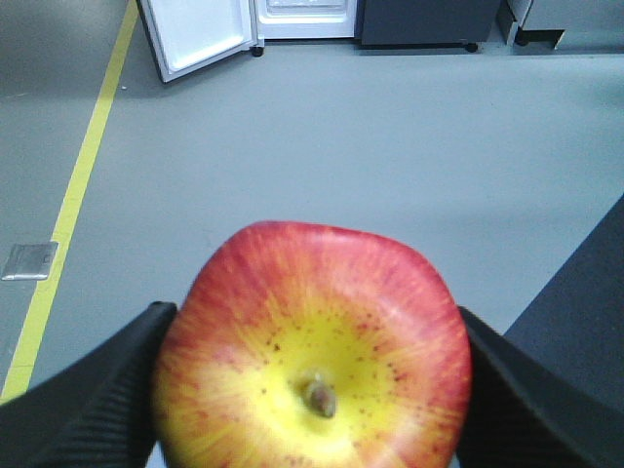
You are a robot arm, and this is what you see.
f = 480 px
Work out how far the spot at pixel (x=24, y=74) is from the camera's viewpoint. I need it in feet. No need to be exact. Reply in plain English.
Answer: Depth: 6 ft.
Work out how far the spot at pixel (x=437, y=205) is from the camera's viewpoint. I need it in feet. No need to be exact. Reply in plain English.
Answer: Depth: 5 ft.
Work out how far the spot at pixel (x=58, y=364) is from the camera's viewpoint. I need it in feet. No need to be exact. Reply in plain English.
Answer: Depth: 4 ft.
